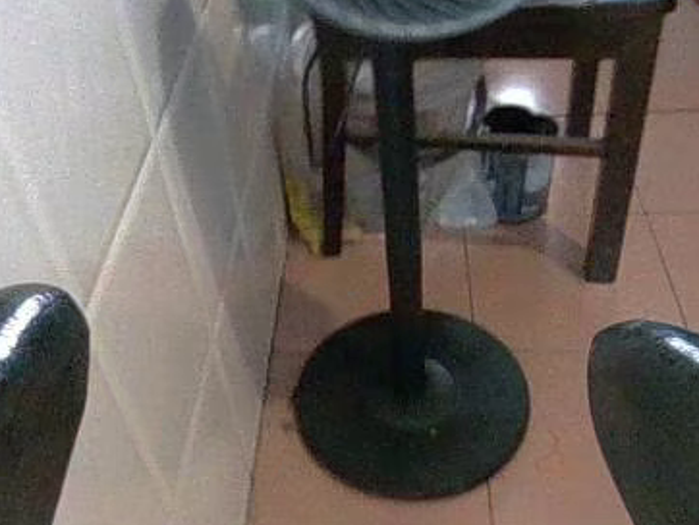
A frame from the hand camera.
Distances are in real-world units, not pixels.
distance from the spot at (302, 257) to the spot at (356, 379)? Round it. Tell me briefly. My estimate is 0.25 m.
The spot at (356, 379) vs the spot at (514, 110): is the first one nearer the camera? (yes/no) yes
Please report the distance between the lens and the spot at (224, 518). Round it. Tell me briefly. Close to 0.78 m.
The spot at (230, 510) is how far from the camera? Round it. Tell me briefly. It's 0.80 m away.
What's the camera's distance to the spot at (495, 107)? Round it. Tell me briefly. Roughly 1.13 m from the viewpoint.
